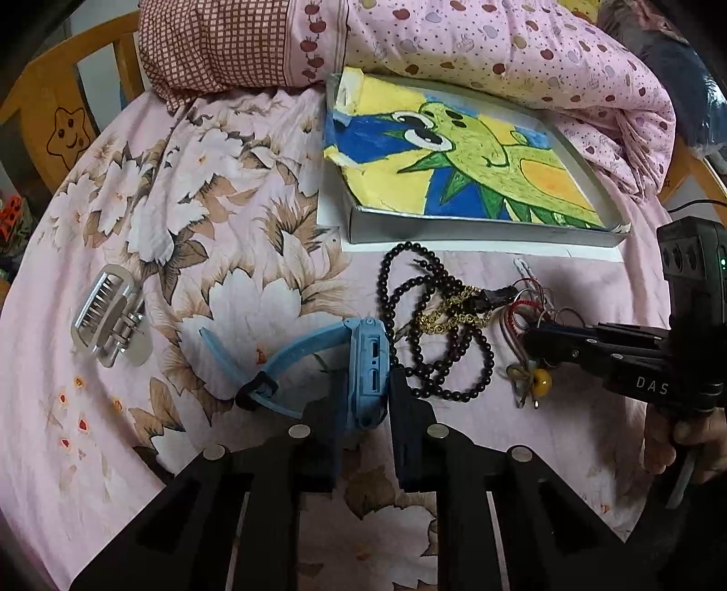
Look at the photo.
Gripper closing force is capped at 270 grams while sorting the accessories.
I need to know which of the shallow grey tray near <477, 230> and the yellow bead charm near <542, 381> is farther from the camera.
the shallow grey tray
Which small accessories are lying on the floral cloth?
Hair clip, blue wristband, black beads, keyring bunch
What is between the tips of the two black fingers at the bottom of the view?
A light blue wristband or watch
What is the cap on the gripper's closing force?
270 grams
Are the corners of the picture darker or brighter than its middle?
Darker
